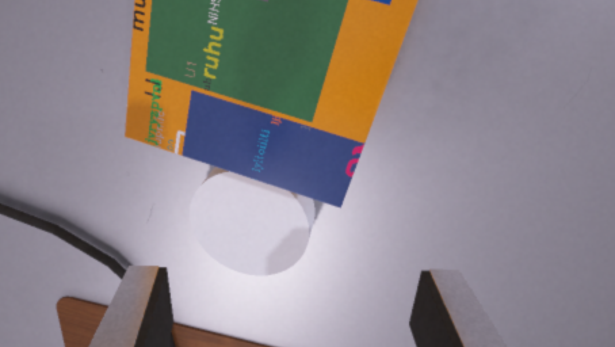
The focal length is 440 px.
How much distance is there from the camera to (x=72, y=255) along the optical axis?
0.844 feet

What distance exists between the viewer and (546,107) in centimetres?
17.4

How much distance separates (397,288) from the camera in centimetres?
22.6

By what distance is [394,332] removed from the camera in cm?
24.0

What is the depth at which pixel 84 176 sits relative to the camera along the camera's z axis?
22.7cm

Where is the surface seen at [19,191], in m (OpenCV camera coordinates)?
(-0.168, 0.011, 0.241)

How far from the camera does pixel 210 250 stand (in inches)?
8.37

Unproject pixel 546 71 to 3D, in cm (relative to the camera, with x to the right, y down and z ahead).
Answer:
(8.7, -3.8, 16.8)

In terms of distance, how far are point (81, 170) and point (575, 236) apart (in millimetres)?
236

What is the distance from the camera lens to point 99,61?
0.194m

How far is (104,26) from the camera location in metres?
0.185

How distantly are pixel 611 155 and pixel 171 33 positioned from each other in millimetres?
169
